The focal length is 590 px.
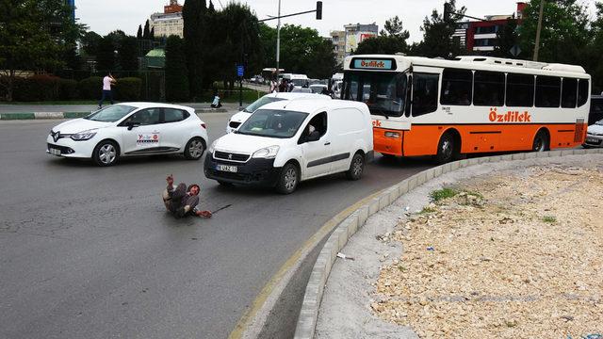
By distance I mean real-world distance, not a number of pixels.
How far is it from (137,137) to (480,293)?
10285 millimetres

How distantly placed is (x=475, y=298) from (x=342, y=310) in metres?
1.48

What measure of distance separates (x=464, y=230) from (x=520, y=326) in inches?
147

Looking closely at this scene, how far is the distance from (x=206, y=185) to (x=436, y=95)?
7039 mm

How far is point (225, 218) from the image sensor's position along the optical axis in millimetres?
9445

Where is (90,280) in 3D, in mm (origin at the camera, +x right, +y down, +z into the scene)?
(-2227, 1171, 6277)

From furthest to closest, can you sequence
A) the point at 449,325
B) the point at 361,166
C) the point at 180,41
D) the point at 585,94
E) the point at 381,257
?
the point at 180,41 > the point at 585,94 > the point at 361,166 > the point at 381,257 > the point at 449,325

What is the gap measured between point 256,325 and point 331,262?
166cm

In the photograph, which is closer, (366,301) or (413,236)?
(366,301)

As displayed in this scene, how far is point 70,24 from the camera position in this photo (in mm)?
63469

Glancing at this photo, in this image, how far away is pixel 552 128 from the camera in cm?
2000

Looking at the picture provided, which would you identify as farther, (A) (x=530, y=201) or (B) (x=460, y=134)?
(B) (x=460, y=134)

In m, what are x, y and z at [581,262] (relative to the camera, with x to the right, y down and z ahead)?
(3.54, 1.17, 7.50)

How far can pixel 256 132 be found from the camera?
12211mm

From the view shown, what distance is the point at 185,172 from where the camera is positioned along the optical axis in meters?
13.8

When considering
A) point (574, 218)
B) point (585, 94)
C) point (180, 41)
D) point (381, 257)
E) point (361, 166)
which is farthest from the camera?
point (180, 41)

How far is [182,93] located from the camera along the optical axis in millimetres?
41438

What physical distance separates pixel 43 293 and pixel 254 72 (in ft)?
173

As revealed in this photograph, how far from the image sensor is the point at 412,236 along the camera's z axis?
340 inches

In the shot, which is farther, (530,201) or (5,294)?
(530,201)

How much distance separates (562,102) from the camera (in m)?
20.1

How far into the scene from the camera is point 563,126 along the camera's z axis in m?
20.5

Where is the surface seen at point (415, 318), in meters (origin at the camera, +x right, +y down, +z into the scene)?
(1.04, 1.36, 5.42)
